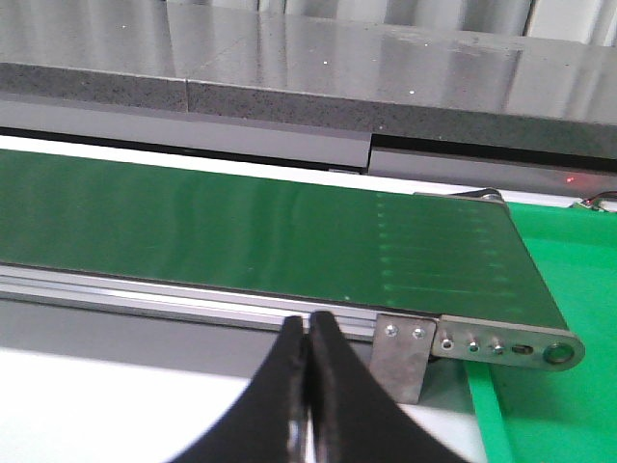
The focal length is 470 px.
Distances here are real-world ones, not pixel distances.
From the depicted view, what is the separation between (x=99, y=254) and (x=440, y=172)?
41.8 cm

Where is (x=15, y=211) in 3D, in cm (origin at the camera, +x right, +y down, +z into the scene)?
(-20.0, -0.6, 33.1)

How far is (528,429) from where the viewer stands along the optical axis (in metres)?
0.29

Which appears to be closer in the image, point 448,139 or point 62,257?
point 62,257

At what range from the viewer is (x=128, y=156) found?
1.900ft

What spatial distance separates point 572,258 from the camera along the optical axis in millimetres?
455

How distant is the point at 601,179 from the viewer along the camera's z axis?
1.855ft

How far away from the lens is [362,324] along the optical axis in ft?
0.92

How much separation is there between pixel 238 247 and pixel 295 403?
242 millimetres

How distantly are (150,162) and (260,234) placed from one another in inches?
11.70

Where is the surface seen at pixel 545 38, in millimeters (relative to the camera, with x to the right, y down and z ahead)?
(513, -389, 1024)

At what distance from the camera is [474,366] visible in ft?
0.96

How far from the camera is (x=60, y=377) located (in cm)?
30.3

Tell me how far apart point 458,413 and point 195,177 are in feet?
0.86

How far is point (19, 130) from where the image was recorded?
612 mm

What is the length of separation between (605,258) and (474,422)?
0.857ft

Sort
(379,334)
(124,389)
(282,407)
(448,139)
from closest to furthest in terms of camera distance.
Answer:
1. (282,407)
2. (379,334)
3. (124,389)
4. (448,139)

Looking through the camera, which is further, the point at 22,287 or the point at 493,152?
the point at 493,152

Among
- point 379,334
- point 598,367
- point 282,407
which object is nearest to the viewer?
point 282,407

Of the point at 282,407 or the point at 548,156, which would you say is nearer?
the point at 282,407

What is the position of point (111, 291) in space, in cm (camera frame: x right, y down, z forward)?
(-11.7, 4.3, 28.9)

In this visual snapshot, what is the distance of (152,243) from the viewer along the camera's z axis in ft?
1.02

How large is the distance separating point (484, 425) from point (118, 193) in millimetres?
293
